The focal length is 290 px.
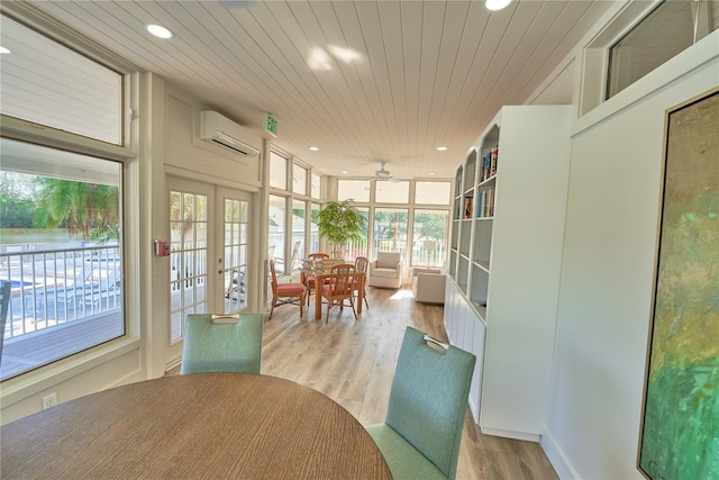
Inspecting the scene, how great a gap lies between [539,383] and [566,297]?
675 millimetres

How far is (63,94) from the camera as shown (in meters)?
1.99

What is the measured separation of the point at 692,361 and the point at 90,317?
11.4ft

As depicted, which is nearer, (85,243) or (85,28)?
(85,28)

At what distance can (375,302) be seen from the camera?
5.64 metres

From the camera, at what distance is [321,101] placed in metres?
2.88

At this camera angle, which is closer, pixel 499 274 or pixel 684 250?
pixel 684 250

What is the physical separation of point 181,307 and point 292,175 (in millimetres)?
3168

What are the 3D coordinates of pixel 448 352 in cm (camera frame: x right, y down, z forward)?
(40, 50, 131)

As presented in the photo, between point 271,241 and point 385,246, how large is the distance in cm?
339

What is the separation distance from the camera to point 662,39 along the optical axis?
4.52 ft

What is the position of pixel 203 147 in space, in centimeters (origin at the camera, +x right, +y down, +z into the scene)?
(-164, -97, 310)

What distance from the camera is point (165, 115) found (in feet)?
8.61

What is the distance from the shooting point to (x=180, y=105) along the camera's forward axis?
110 inches

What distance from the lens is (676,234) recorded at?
1.08 meters

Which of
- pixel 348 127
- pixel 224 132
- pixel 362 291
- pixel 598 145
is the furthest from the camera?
pixel 362 291

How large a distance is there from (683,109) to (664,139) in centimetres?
12

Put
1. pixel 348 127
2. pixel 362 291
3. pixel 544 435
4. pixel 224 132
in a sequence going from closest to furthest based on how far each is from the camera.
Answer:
pixel 544 435 < pixel 224 132 < pixel 348 127 < pixel 362 291

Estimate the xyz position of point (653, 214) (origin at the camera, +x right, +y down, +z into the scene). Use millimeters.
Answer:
(1221, -107, 1221)

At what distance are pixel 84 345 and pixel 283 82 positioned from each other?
2.60m

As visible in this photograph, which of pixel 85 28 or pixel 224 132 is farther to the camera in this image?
pixel 224 132

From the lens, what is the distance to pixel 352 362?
126 inches

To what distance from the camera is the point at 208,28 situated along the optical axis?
1.81 m
